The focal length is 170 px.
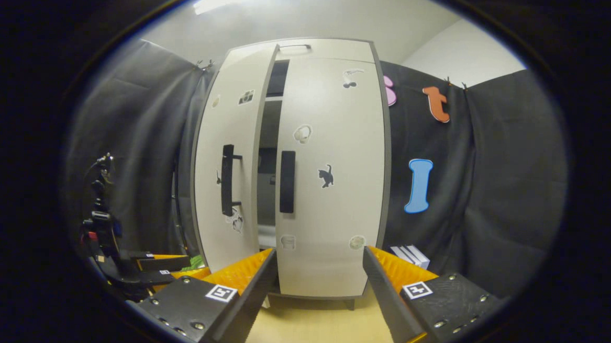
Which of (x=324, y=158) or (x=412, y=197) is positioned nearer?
(x=324, y=158)

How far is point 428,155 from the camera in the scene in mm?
675

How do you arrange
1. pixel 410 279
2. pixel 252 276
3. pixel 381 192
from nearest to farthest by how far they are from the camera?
pixel 410 279
pixel 252 276
pixel 381 192

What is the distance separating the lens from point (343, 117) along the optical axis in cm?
37.7

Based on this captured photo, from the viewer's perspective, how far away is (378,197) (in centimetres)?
35.9

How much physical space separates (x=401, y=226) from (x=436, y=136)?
0.569 meters

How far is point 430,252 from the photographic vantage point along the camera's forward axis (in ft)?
2.217

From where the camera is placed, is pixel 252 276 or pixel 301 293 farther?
pixel 301 293

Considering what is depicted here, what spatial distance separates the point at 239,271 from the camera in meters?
0.095

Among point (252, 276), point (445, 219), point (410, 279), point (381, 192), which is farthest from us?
point (445, 219)

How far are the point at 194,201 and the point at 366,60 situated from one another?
2.174ft

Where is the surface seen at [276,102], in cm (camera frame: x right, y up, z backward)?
(-8.5, 22.0, -43.2)

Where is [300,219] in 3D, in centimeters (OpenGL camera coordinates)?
(-1.3, -12.9, -37.8)

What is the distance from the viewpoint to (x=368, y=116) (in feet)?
1.211

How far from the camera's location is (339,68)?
15.21 inches

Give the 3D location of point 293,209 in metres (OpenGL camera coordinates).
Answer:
(-0.029, -0.100, -0.380)

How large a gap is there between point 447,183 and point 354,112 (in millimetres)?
722

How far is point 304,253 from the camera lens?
0.376 m

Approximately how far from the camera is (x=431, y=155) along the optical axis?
2.199 ft

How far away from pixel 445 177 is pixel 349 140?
69.7 cm

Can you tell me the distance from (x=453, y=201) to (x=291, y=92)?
0.967 m

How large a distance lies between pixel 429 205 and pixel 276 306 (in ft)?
2.902
